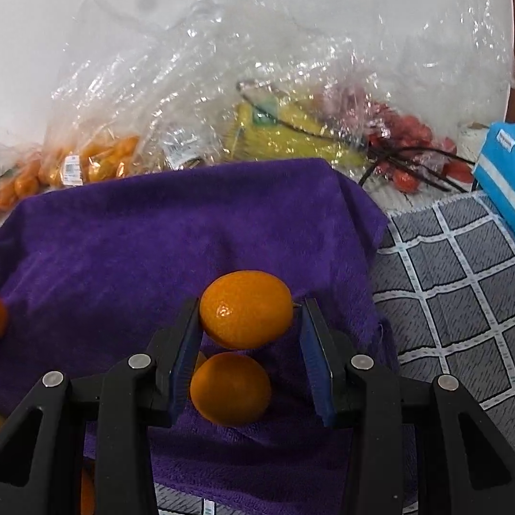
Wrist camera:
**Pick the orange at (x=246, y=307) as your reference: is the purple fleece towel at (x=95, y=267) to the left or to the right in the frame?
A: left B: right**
A

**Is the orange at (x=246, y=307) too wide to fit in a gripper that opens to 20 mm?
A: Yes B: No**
A

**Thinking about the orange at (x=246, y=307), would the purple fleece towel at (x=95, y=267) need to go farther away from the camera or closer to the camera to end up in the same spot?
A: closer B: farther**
A

